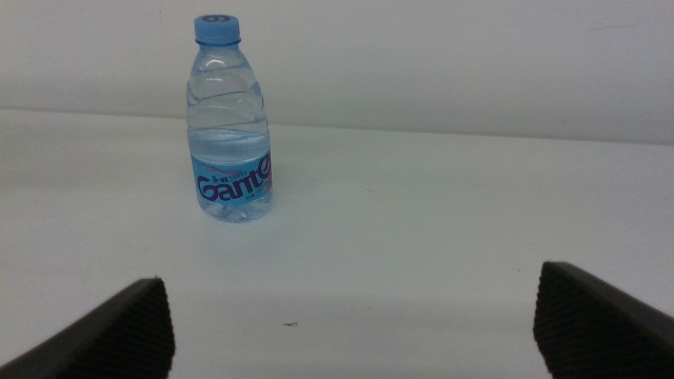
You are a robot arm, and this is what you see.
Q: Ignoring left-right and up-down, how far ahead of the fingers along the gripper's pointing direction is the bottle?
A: about 26.0 cm
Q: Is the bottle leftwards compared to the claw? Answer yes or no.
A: yes
